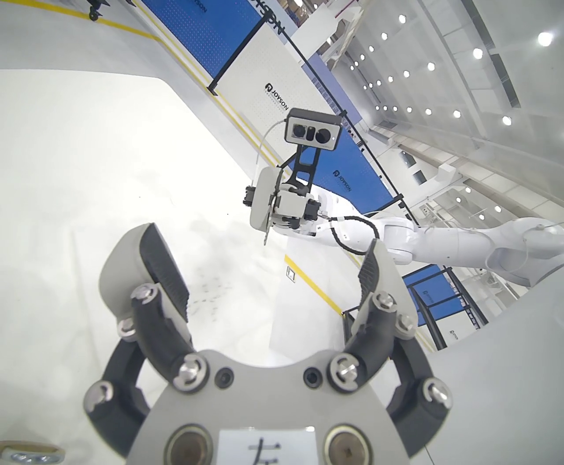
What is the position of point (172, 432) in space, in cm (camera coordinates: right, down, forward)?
(-2.5, 4.9, 4.9)

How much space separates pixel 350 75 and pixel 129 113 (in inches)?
305.29

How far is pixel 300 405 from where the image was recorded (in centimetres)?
5.3

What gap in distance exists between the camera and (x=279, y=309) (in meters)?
1.596

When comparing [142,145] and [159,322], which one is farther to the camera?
[142,145]

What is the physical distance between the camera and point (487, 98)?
12.691ft

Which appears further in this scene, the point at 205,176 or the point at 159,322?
the point at 205,176

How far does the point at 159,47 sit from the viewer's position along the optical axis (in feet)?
6.729

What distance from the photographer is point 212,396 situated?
5.5 centimetres

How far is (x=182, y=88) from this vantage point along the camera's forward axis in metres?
2.027

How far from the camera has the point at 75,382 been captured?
17.6cm

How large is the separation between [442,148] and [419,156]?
585 mm

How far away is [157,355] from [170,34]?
10.583 feet

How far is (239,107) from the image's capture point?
101.39 inches

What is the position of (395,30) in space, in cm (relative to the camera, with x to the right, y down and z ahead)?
(294.1, -487.5, 466.5)

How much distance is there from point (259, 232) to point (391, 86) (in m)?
7.788

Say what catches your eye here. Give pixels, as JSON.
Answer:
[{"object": "key", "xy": [266, 231]}]

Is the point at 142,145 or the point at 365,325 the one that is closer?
the point at 365,325
